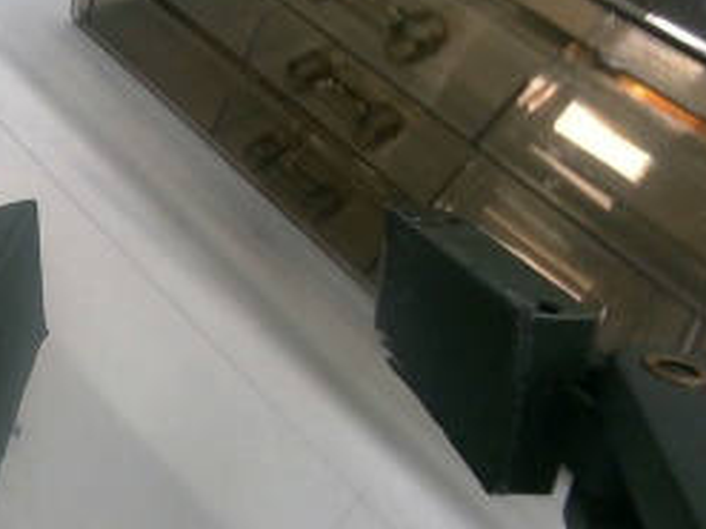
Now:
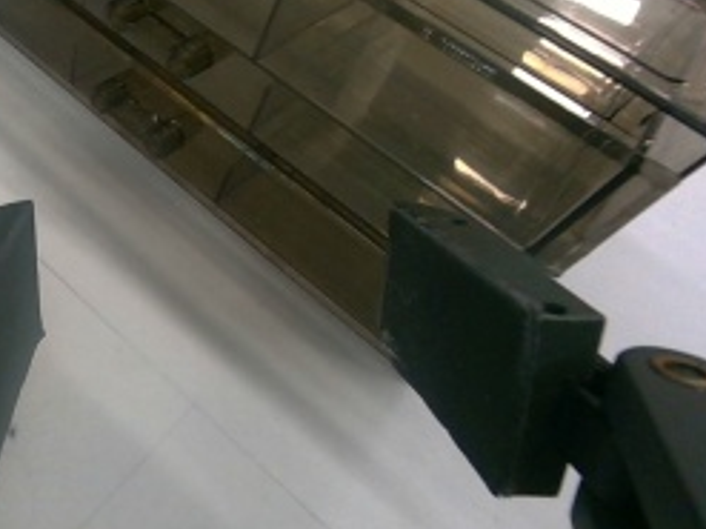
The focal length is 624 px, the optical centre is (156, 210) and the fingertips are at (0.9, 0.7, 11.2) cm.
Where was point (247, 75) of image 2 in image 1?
[438, 149]
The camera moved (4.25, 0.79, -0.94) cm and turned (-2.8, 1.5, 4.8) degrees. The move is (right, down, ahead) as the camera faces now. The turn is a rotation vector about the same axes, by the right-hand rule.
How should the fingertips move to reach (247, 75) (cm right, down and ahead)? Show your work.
In image 1: (438, 149)
Lens distortion: small
With the camera's turn undone = (438, 149) rotated by (2.8, -1.5, -4.8) degrees = (413, 96)
Parallax in x = 413 - 247 = 166 px
Pixels from centre = 413 - 156 = 257 px
Depth = (focal length * move right - pixels from centre * move ahead) / parallax = (624 * 4.25 - 257 * (-0.94)) / 166 = (2652 - (-241.58)) / 166 = 2893.58 / 166 = 17.4 cm
Right of the camera = (x - centre x) * depth / focal length = (247 - 156) * 17.4 / 624 = 2.5 cm
Down from the camera = (y - centre y) * depth / focal length = (75 - 210) * 17.4 / 624 = -3.8 cm
Offset = (right, down, depth) - fingertips = (2.5, -3.8, 17.4) - (0.9, 0.7, 11.2) = (1.6, -4.5, 6.2) cm
Is that point where the fingertips would close? no
